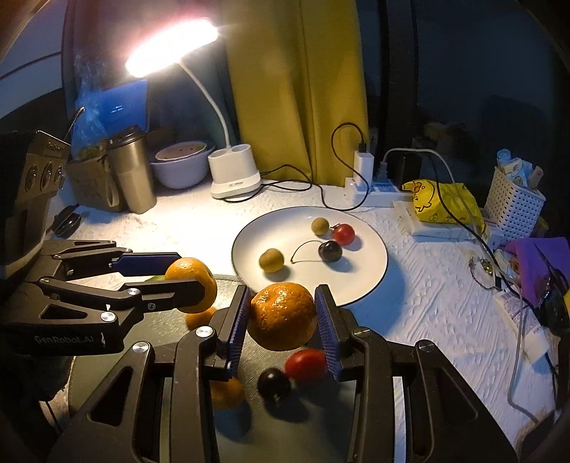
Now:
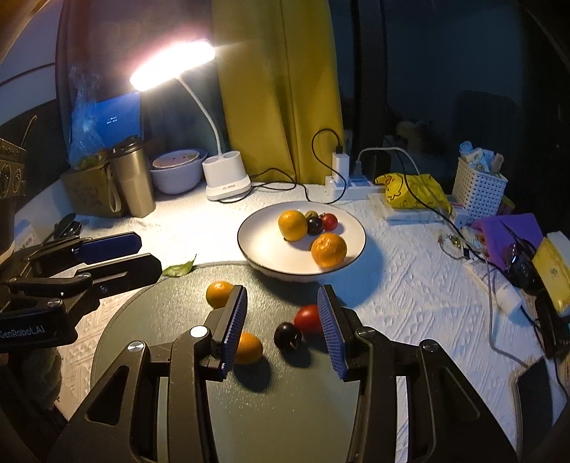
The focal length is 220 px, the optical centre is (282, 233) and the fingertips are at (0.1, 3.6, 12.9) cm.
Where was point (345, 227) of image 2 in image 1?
[363, 242]
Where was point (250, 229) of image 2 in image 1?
[251, 237]
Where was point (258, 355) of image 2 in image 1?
[241, 401]
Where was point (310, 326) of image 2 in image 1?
[304, 372]
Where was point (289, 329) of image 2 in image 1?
[276, 378]
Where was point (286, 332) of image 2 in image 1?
[272, 381]
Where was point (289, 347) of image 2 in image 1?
[273, 400]
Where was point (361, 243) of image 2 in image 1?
[381, 264]
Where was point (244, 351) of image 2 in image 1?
[229, 394]
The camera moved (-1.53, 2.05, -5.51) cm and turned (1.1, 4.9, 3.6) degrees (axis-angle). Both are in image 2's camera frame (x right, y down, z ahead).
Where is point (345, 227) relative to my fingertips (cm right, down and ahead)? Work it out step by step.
Match in image 1: (363, 242)
Lens distortion: small
Without the rotation = (363, 242) rotated by (-1.1, -4.9, -3.6) degrees = (343, 242)
Disparity in y = 242 - 227 = 15 px
Pixels from centre = 242 - 233 = 9 px
Depth = (focal length * move down - pixels from centre * move ahead) / disparity = (220 * 2.05 - 9 * (-5.51)) / 15 = (451 - (-49.59)) / 15 = 500.59 / 15 = 33.4 cm
Right of the camera ~ 9.8 cm
Down from the camera ~ -0.9 cm
Offset = (right, down, depth) - fingertips = (9.8, -0.9, 33.4) - (0.1, 3.6, 12.9) = (9.7, -4.5, 20.5) cm
Would the fingertips close on that exact spot? no
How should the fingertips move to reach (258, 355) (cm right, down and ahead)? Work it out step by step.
Match in image 1: (241, 401)
Lens distortion: too large to triangulate
Estimated depth ~ 17.1 cm
Right of the camera ~ -2.1 cm
Down from the camera ~ 10.8 cm
Offset = (right, down, depth) - fingertips = (-2.1, 10.8, 17.1) - (0.1, 3.6, 12.9) = (-2.2, 7.2, 4.2) cm
Would the fingertips close on that exact spot? no
